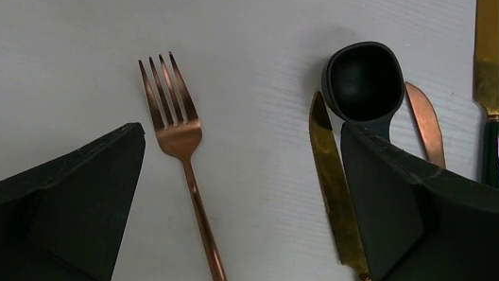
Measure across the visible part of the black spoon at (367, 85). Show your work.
Actual size ~ 5.0 cm
Endpoints: (323, 70), (403, 98)
Apparent size = sqrt((403 - 323)**2 + (98 - 70)**2) = 85 px
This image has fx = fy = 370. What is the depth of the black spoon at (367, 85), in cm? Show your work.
Distance from the camera = focal length * actual size / apparent size = 370 * 5.0 / 85 = 21.8 cm
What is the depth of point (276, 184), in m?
0.224
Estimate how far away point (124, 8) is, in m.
0.231
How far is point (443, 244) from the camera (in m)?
0.067
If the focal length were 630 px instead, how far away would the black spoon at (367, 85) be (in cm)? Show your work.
Distance from the camera = focal length * actual size / apparent size = 630 * 5.0 / 85 = 37.1 cm
